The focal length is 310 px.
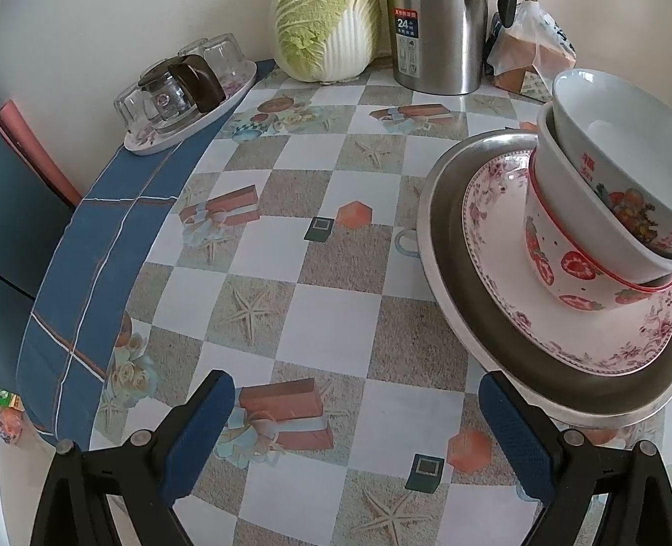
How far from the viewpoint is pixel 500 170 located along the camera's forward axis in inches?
7.84

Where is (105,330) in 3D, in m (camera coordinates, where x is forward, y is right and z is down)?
(0.259, -0.252, 0.058)

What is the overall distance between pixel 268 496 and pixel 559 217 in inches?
9.43

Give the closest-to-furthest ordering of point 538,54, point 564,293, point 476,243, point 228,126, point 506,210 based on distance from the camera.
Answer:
point 564,293, point 476,243, point 506,210, point 538,54, point 228,126

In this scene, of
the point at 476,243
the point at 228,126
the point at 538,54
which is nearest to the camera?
the point at 476,243

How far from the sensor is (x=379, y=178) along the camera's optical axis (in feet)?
0.909

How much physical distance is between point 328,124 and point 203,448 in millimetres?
346

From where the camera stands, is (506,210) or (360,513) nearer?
(360,513)

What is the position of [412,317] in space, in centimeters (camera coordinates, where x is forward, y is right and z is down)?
(21.0, 5.3, 3.1)

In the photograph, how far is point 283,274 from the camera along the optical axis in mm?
246

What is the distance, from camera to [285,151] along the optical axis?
321mm

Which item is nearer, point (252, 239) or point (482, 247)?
point (482, 247)

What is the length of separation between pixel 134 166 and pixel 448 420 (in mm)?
534

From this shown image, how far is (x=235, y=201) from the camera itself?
0.977 feet

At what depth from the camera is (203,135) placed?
38.3 centimetres

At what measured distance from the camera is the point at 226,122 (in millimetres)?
380

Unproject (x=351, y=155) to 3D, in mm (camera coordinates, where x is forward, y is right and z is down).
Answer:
(299, 15, -121)

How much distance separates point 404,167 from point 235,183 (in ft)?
0.583

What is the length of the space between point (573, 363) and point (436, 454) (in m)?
0.102

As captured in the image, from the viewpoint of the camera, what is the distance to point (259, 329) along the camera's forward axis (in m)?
0.226

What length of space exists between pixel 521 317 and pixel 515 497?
0.122m

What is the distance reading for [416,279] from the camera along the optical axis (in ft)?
0.731

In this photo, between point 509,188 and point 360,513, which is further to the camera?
point 509,188
